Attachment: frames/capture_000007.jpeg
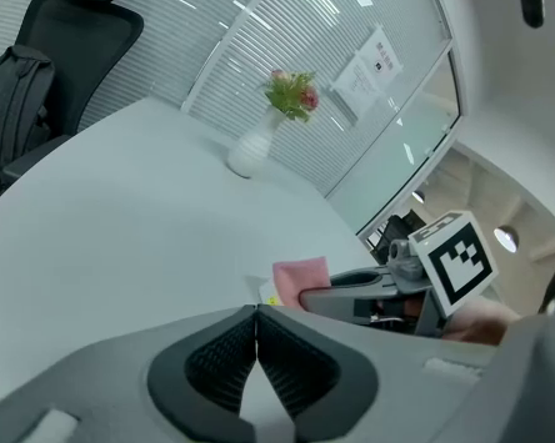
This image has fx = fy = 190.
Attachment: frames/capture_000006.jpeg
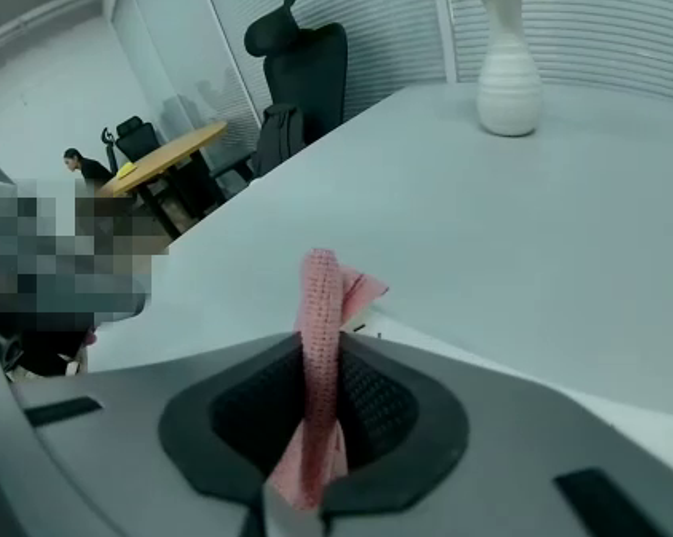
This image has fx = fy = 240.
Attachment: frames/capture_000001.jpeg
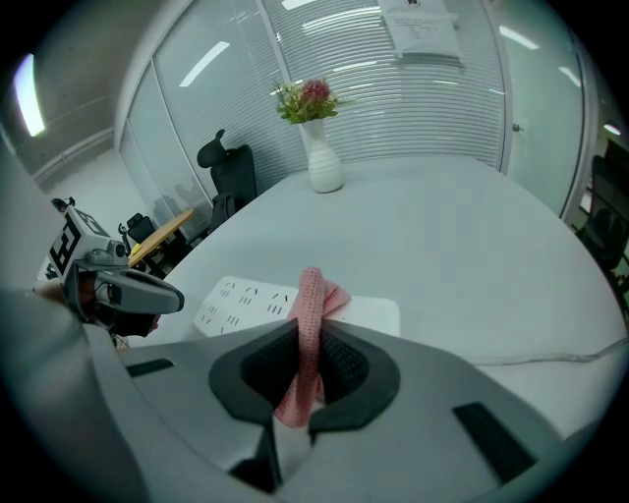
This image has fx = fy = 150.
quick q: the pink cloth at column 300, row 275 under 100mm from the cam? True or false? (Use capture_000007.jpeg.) false
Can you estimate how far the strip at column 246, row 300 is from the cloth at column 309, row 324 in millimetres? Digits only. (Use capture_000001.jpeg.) 101
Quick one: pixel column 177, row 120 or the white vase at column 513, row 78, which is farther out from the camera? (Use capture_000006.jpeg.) pixel column 177, row 120
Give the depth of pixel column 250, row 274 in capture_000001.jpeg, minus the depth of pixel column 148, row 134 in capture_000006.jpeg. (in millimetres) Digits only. -1975
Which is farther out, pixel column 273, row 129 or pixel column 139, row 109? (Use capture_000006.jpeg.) pixel column 139, row 109
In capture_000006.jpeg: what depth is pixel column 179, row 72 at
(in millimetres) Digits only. 1283
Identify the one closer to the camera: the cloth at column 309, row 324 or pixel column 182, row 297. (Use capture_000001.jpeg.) cloth at column 309, row 324
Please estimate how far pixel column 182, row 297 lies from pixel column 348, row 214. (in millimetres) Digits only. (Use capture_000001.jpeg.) 304
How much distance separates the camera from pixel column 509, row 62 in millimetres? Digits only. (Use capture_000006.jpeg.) 207
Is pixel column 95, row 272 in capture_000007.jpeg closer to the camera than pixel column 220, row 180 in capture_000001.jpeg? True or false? true
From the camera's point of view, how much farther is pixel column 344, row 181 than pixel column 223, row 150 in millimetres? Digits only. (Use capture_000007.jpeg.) 794
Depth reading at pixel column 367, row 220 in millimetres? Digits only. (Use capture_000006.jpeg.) 250
